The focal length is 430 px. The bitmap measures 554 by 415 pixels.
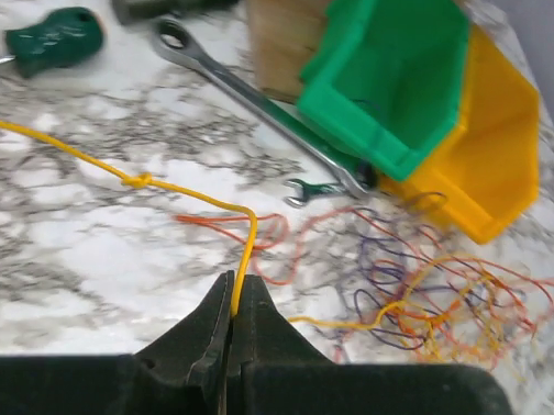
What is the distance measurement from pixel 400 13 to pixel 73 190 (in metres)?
0.35

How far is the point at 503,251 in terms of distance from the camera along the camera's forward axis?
505 millimetres

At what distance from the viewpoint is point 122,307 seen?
25.1 centimetres

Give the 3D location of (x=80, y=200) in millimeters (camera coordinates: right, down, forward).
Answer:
(-121, -4, 262)

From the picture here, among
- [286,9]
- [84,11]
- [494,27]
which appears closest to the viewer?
[84,11]

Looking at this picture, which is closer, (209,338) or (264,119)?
(209,338)

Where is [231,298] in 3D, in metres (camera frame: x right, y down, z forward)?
(-0.012, 0.025, 0.116)

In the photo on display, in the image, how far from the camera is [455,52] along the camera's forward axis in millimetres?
410

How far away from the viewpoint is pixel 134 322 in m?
0.25

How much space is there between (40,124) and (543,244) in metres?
0.59

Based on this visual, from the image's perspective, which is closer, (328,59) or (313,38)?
(328,59)

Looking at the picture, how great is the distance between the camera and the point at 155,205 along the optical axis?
0.29 meters

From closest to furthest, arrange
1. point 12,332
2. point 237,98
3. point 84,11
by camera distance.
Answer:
point 12,332 → point 84,11 → point 237,98

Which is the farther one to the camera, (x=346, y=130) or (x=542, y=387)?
(x=542, y=387)

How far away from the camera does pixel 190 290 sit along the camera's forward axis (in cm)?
27.9

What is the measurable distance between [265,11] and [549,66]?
1.946 ft

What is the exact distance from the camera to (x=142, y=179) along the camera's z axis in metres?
0.29

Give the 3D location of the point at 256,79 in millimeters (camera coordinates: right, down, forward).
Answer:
(-18, -111, 379)

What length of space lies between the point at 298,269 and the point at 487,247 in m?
0.27

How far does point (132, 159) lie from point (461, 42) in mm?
321

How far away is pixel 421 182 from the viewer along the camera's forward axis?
0.39m

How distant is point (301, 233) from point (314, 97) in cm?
10.7

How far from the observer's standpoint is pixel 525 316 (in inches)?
19.01
